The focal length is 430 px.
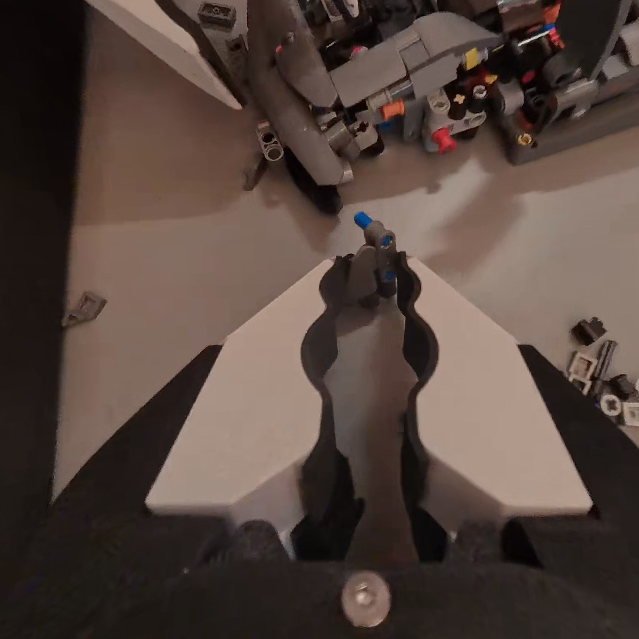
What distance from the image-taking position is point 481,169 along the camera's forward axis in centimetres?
17.2

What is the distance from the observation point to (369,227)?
0.14m

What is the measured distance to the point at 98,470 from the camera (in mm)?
74

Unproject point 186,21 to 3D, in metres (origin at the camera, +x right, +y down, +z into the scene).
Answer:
(-0.040, -0.094, 0.136)

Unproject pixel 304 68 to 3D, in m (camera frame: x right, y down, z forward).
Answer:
(-0.003, -0.088, 0.147)

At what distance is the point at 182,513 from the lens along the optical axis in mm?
67

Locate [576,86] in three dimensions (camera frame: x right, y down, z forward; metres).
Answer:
(0.090, -0.082, 0.135)

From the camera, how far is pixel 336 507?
0.15 m

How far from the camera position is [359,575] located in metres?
0.05

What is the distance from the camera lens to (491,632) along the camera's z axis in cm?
4.6

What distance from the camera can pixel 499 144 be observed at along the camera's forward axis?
0.570 feet

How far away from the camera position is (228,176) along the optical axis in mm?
186
